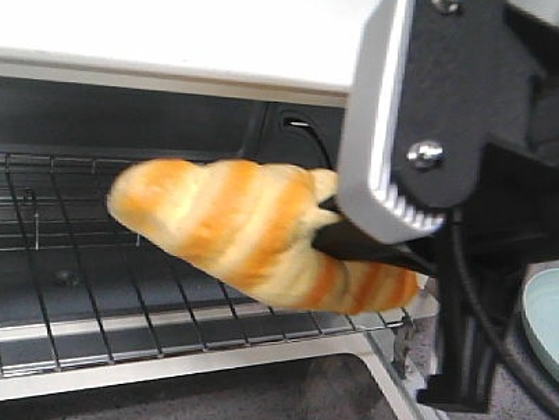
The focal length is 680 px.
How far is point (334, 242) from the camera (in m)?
0.292
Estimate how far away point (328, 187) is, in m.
0.312
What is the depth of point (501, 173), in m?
0.206
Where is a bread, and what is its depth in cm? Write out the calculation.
Pixel: (242, 220)
Opposite edges: (257, 298), (270, 164)
Size in pixels = sqrt((270 - 257)^2 + (298 - 164)^2) = 135 px
Actual size: about 6.0 cm
Depth = focal length * actual size / size in pixels = 680 * 6.0 / 135 = 30.2 cm
